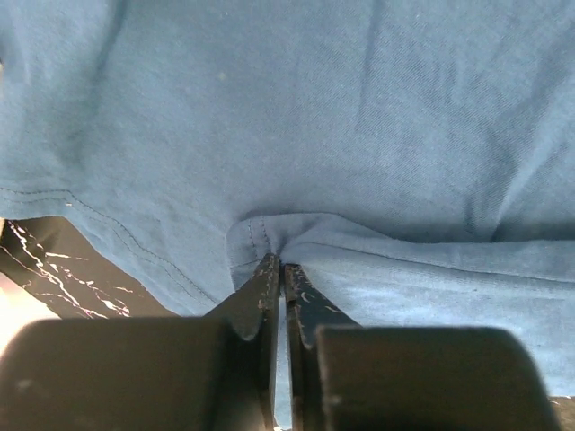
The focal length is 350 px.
[request] How far is point x=242, y=25 from me, looking through this camera, in centimetres?
[reply] About 12.1 centimetres.
[request] How far is point x=198, y=85 from me, looking through this camera, in centimetres?
[reply] About 13.6 centimetres.
[request] How far is point x=447, y=265 from me, looking through this camera, in centimetres?
[reply] About 13.4 centimetres.
[request] How far is point x=491, y=374 from me, looking through this camera, in centimetres?
[reply] About 3.1 centimetres.
[request] How far is point x=380, y=206 from me, looking through this camera, in centimetres?
[reply] About 14.1 centimetres.
